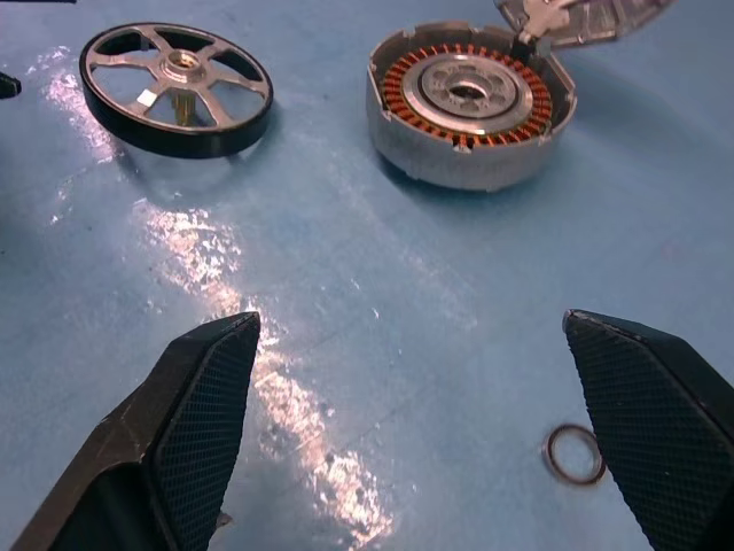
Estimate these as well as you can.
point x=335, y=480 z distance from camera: 149mm
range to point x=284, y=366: 169mm
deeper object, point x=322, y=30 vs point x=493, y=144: point x=322, y=30
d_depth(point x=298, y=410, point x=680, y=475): 94mm
